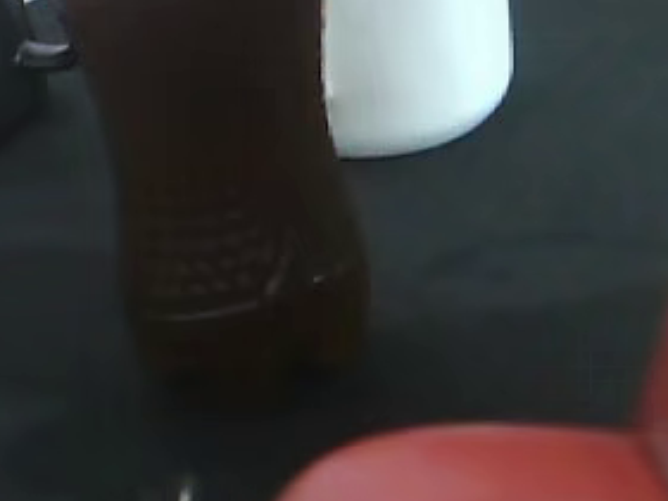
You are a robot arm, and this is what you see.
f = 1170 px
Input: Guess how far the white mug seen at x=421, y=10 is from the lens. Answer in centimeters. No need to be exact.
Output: 34 centimeters from the camera.
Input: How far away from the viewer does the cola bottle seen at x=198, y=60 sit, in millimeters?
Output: Depth: 223 millimeters.
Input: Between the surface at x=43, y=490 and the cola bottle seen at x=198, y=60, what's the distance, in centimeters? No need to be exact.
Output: 10 centimeters
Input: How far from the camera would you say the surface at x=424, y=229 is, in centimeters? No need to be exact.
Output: It's roughly 33 centimeters from the lens.
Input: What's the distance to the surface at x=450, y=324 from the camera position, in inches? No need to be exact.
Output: Somewhere near 11 inches.
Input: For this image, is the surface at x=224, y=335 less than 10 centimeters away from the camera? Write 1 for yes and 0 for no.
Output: 0
